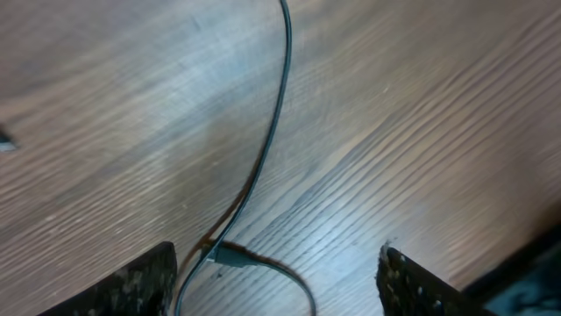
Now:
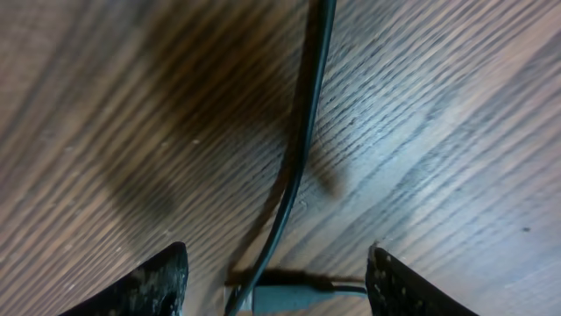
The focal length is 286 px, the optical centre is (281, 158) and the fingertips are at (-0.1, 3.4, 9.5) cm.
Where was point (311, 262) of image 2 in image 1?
[250, 242]
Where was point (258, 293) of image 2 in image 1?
[219, 254]
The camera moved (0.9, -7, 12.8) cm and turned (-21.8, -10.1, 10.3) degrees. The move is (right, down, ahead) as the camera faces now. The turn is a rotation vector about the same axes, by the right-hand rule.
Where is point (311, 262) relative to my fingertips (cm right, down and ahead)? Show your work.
Same point in image 1: (250, 242)
Lens distortion: small
Without the rotation = (250, 242) rotated by (21.8, 10.1, -10.3) degrees = (306, 131)
Disparity in y = 131 - 262 = -131 px
Pixels from centre = 131 - 158 = -27 px
Depth = (focal length × move down - pixels from centre × move ahead) / disparity = (286 × (-7) - (-27) × 12.8) / (-131) = (-2002 - (-345.6)) / (-131) = -1656.4 / (-131) = 12.6 cm
Right of the camera = (x - centre x) × depth / focal length = (311 - 281) × 12.6 / 286 = 1.3 cm
Down from the camera = (y - centre y) × depth / focal length = (262 - 158) × 12.6 / 286 = 4.6 cm
From the fingertips = (right, down, depth) - fingertips = (1.3, 4.6, 12.6) - (-0.1, 3.4, 9.5) = (1.4, 1.2, 3.1) cm
Would the fingertips close on that exact spot? no
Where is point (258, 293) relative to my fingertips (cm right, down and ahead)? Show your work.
Same point in image 1: (219, 254)
Lens distortion: small
Without the rotation = (219, 254) rotated by (21.8, 10.1, -10.3) degrees = (280, 146)
Disparity in y = 146 - 293 = -147 px
Pixels from centre = 146 - 158 = -12 px
Depth = (focal length × move down - pixels from centre × move ahead) / disparity = (286 × (-7) - (-12) × 12.8) / (-147) = (-2002 - (-153.6)) / (-147) = -1848.4 / (-147) = 12.6 cm
Right of the camera = (x - centre x) × depth / focal length = (258 - 281) × 12.6 / 286 = -1.0 cm
Down from the camera = (y - centre y) × depth / focal length = (293 - 158) × 12.6 / 286 = 5.9 cm
From the fingertips = (right, down, depth) - fingertips = (-1.0, 5.9, 12.6) - (-0.1, 3.4, 9.5) = (-0.9, 2.5, 3.1) cm
Would the fingertips close on that exact spot? no
